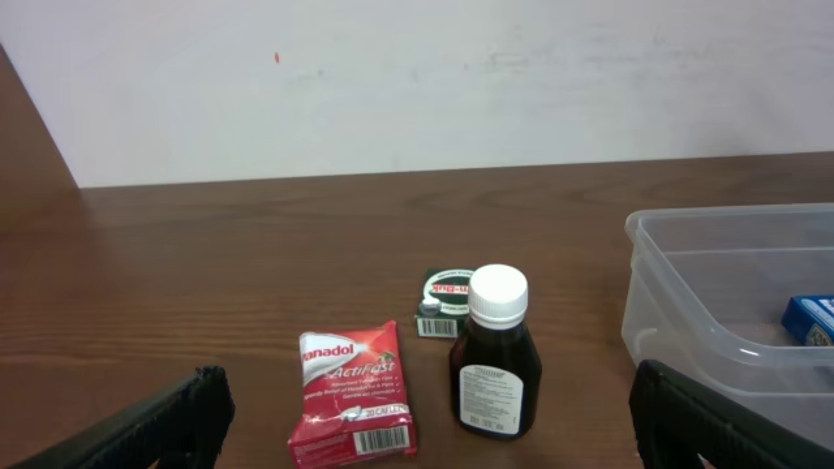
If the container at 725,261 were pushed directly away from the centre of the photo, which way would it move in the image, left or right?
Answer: Right.
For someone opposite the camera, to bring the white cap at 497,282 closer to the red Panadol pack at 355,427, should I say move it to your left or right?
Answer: Right.
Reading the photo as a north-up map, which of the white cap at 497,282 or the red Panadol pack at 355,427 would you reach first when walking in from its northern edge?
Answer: The white cap.
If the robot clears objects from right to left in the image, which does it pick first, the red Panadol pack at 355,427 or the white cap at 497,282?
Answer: The white cap.
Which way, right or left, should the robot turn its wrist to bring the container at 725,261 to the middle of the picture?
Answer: Right.
